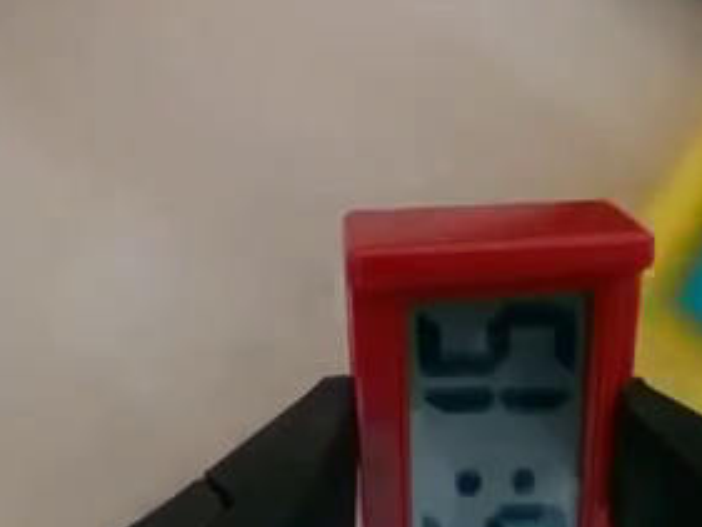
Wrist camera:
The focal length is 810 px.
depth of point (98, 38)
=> 0.232 m from the camera.
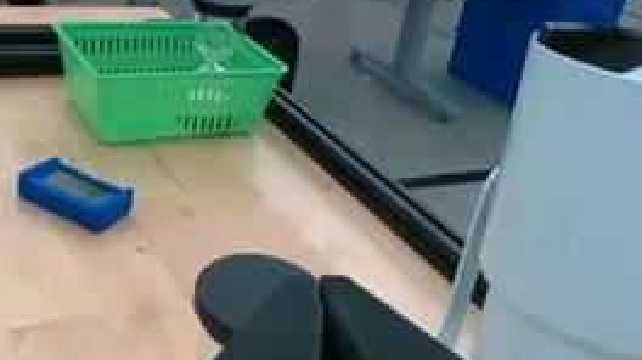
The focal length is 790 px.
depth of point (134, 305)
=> 0.400 m from the camera.
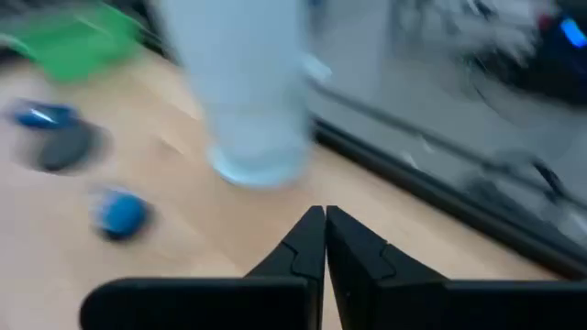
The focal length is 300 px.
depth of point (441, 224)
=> 0.270 m from the camera.
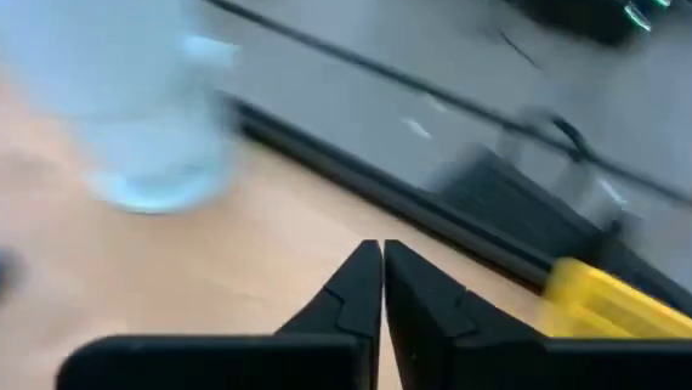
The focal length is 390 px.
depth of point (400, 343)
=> 0.083 m from the camera.
